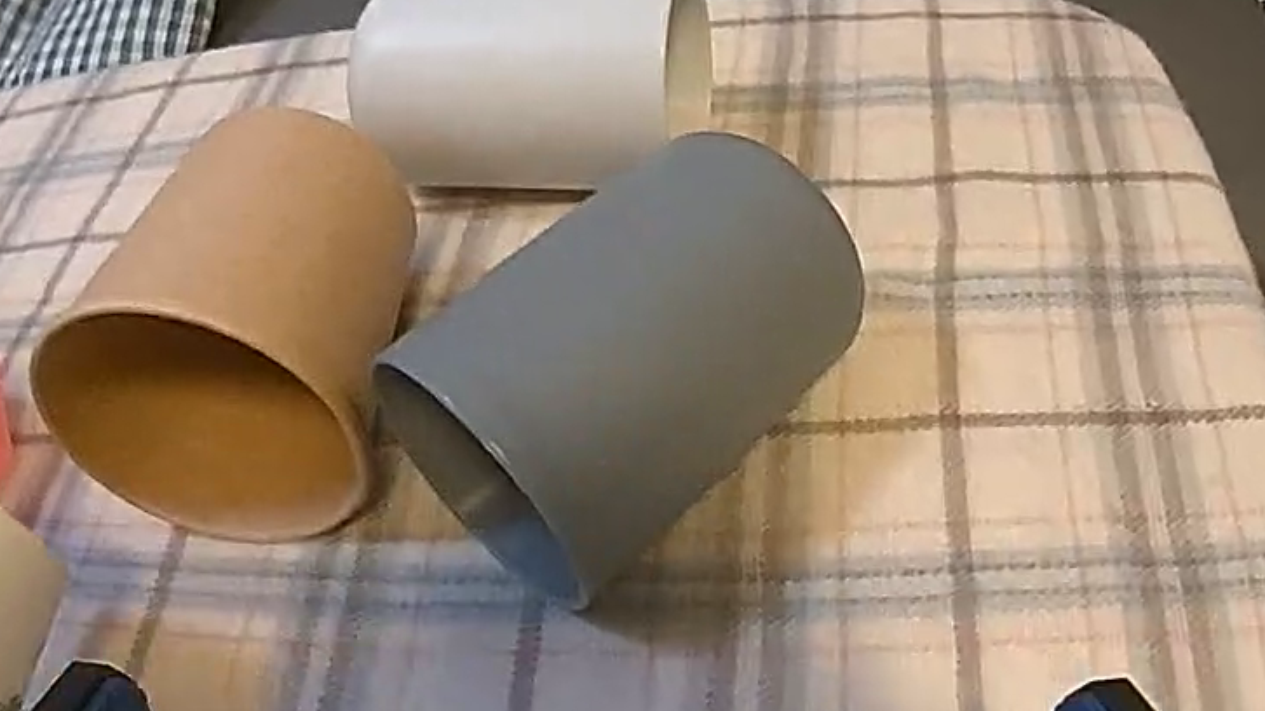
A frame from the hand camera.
> In this frame rotated by 180 degrees, is the brown paper cup located at <202, 372> to the right or left of the white cup located at <513, 74>?
Right.
> Which direction, right or left, in the image should the brown paper cup located at <202, 372> be carried to place it onto the white cup located at <513, 74>?
Right.
